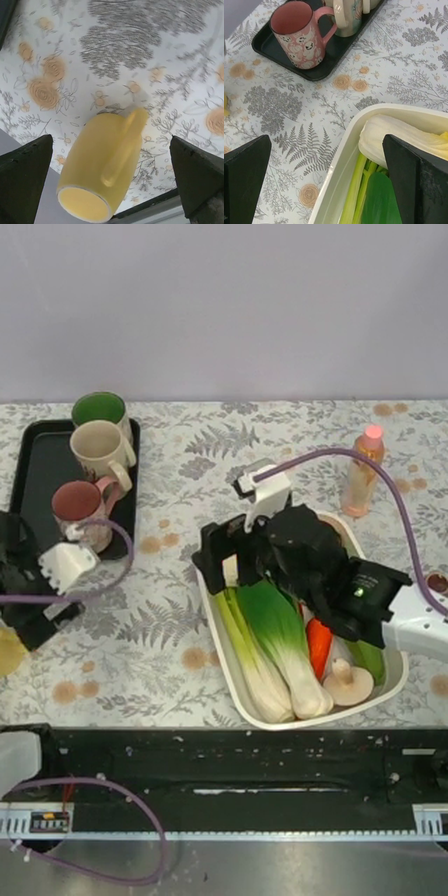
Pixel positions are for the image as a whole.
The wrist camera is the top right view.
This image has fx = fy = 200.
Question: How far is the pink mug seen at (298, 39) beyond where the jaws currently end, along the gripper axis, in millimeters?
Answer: 266 mm or so.

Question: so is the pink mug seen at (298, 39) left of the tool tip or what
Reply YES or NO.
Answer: YES

